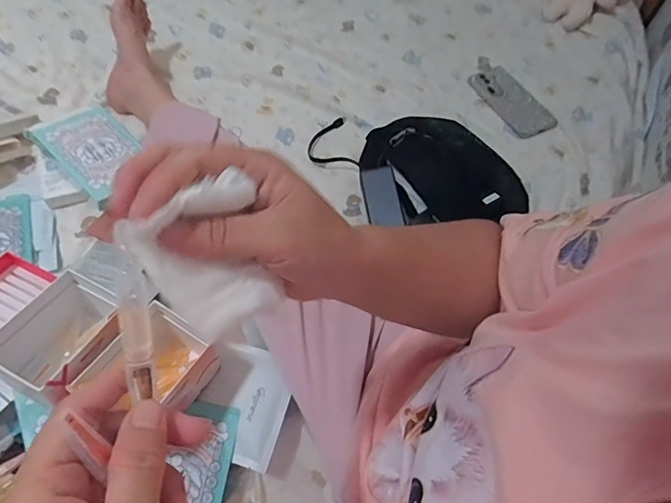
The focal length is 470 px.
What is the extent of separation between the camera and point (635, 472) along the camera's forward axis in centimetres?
19.2

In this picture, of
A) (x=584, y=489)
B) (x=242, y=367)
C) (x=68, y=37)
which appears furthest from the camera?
(x=68, y=37)

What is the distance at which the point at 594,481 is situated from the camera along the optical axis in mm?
203

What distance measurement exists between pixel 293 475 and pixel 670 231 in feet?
1.509

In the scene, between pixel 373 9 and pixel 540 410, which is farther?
pixel 373 9

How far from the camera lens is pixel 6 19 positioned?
927mm

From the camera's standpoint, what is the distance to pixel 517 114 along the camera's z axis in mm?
827

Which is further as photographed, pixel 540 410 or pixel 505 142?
pixel 505 142

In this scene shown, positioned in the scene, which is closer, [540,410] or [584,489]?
[584,489]

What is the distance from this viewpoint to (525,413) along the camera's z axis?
0.236 m

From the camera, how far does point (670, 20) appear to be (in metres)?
1.078

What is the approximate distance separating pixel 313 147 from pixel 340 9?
1.371 feet

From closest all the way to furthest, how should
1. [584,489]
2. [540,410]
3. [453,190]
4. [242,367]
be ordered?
[584,489]
[540,410]
[242,367]
[453,190]

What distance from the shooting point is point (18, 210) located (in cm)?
67.7

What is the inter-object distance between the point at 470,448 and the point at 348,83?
0.721 m

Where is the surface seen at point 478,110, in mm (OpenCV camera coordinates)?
(258, -254, 838)

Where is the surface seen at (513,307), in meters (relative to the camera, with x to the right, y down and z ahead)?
(0.123, 0.039, 0.323)

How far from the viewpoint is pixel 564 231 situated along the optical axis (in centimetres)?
30.2

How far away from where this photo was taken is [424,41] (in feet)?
3.087

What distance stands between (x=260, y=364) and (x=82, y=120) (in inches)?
19.57

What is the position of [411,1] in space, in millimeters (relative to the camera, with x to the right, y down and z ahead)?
(163, -539, 1002)

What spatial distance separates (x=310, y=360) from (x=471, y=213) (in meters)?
0.342

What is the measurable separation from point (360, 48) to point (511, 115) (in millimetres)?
316
